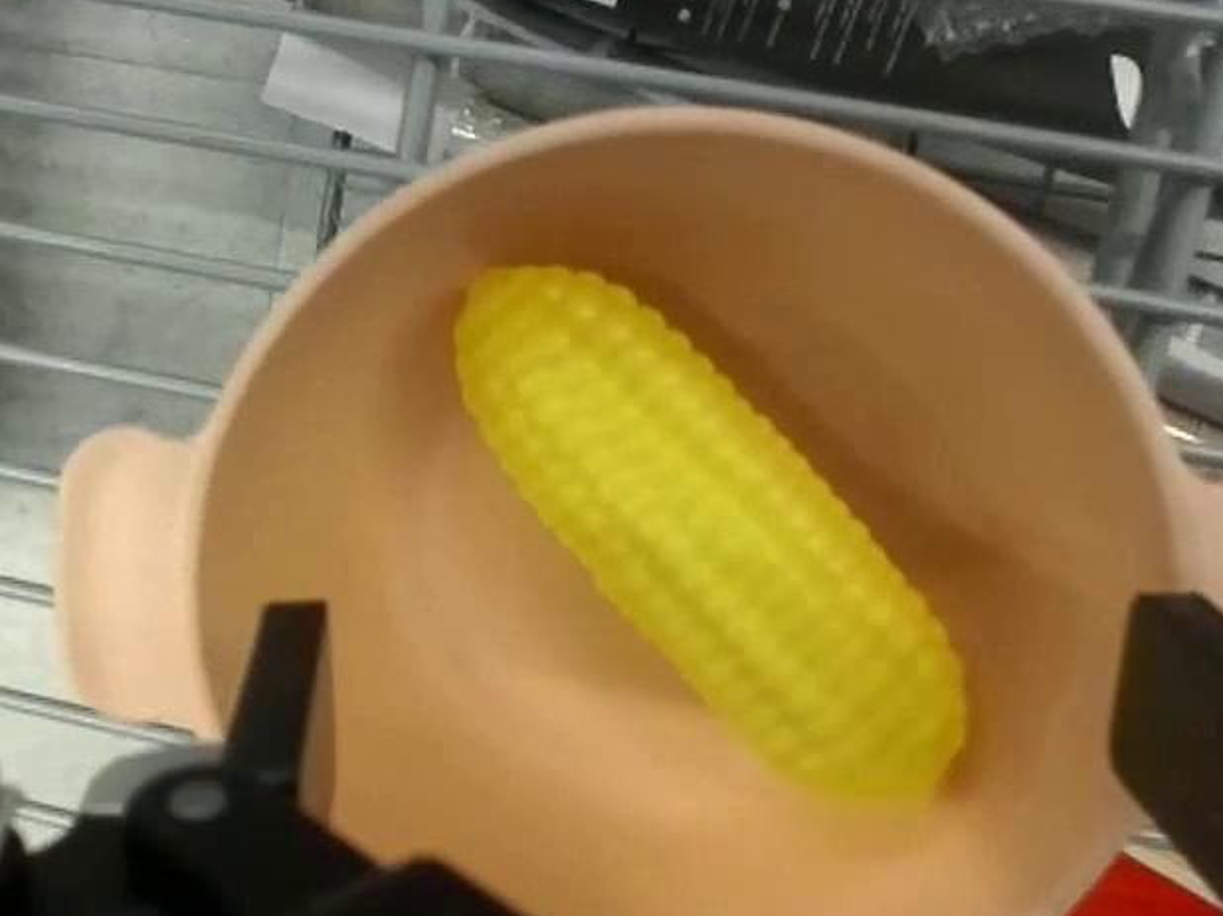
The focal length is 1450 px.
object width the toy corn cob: 3 cm
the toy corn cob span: 9 cm
